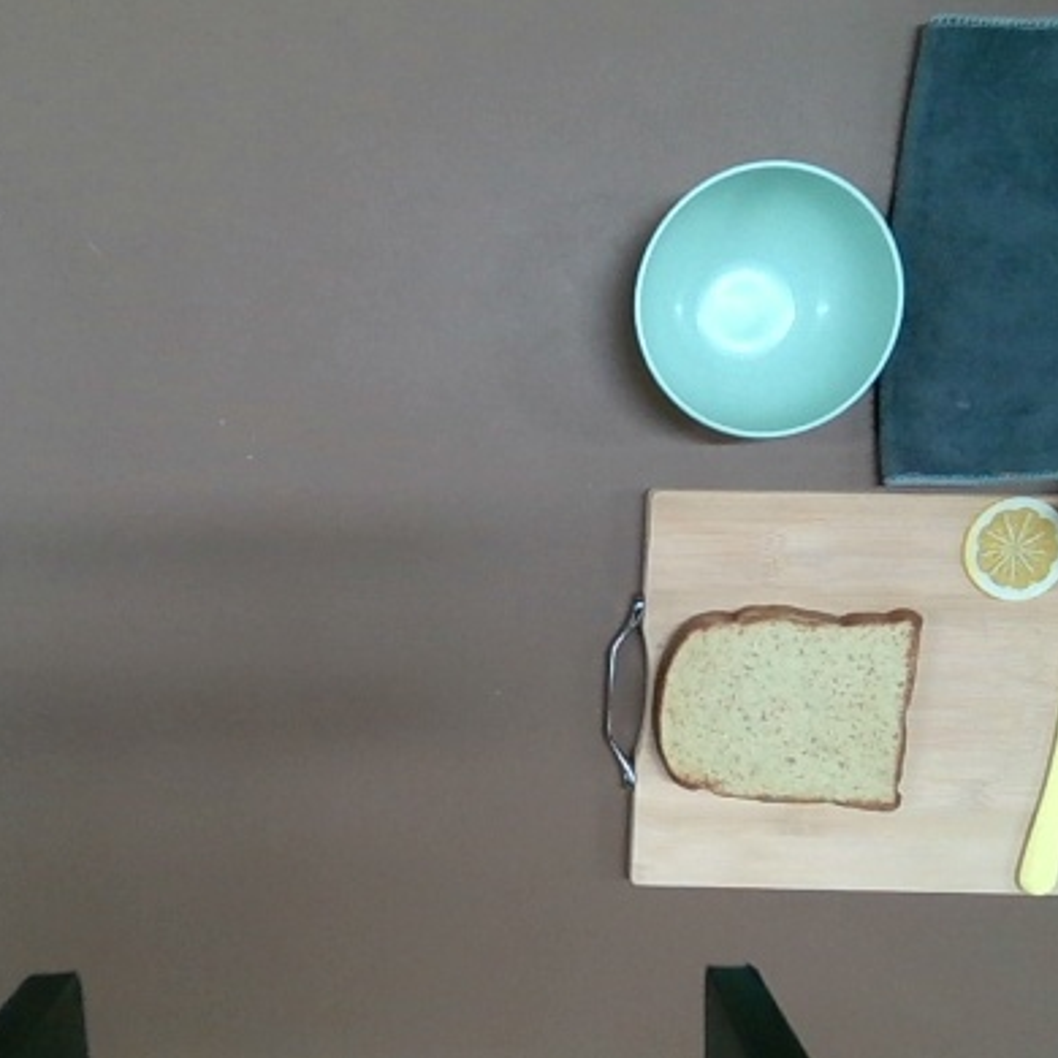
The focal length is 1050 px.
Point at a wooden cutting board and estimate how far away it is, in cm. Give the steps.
Location: (874, 552)
Opposite edges: (925, 892), (935, 496)
Apparent size = √((935 - 925)² + (892 - 496)²) = 396 px
Physical size ≈ 23.5 cm
Depth = focal length × physical size / apparent size = 1050 × 23.5 / 396 = 62.3 cm
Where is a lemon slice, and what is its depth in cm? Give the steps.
Location: (1018, 538)
Opposite edges: (1017, 497), (1017, 600)
Apparent size = 600 - 497 = 103 px
Physical size ≈ 5.8 cm
Depth = focal length × physical size / apparent size = 1050 × 5.8 / 103 = 59.1 cm
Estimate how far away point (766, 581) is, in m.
0.588
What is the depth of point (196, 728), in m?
0.622
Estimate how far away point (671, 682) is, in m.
0.600
